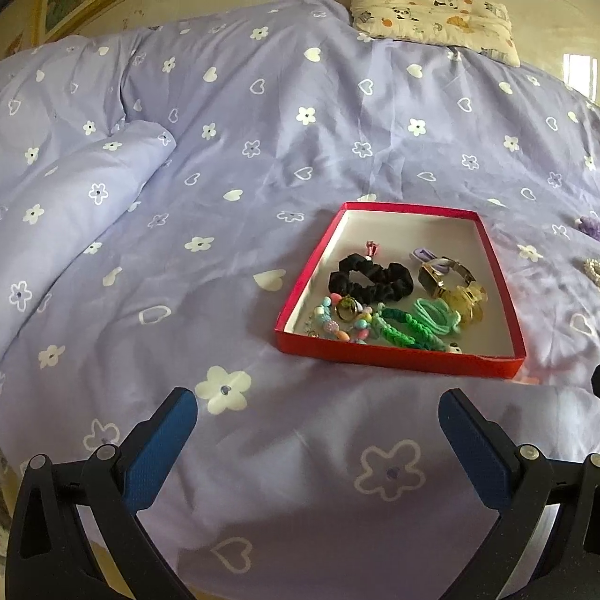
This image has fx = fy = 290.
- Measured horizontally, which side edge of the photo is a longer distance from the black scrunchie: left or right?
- left
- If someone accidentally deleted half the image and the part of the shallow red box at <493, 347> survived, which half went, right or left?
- left
